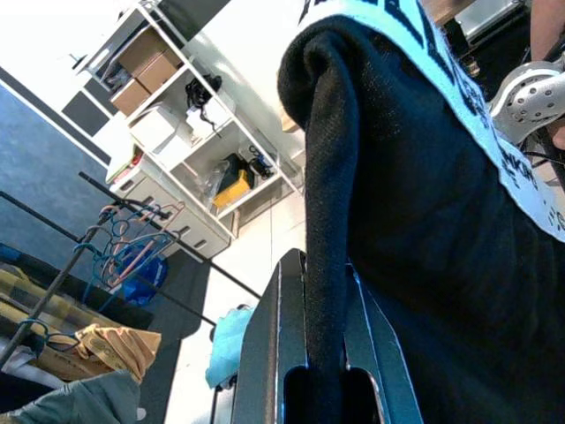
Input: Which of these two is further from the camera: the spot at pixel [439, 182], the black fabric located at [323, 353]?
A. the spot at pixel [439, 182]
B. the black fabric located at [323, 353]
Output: A.
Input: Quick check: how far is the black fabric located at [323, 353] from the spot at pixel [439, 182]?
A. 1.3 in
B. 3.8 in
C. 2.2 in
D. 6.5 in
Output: C.
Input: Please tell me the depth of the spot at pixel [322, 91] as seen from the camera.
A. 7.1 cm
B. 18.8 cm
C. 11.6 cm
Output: A.
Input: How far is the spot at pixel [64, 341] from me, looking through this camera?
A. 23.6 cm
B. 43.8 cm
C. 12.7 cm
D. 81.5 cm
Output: D.
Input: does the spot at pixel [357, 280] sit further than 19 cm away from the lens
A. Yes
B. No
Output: B.
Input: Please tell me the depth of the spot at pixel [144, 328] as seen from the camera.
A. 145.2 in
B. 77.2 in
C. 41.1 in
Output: C.
